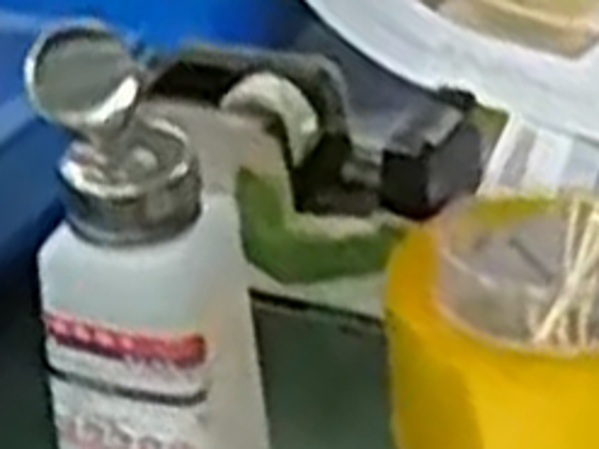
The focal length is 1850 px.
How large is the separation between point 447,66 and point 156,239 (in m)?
0.239

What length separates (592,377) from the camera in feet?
1.852

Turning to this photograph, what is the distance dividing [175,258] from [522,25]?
1.069ft

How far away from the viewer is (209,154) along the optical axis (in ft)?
2.131

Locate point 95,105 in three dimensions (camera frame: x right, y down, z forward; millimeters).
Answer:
(-59, -34, 535)

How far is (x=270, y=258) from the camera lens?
666 millimetres

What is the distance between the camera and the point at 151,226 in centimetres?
52.4

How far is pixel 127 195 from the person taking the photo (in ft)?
1.738

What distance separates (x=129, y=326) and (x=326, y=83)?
171mm

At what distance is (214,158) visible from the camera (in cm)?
64.9

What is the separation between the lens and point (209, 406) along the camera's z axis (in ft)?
1.790

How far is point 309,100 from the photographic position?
664 millimetres

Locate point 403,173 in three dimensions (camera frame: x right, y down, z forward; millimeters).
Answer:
(35, -17, 626)

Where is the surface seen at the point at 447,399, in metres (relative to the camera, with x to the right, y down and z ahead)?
(0.045, 0.053, 0.569)

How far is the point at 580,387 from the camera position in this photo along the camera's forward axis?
56.2 centimetres
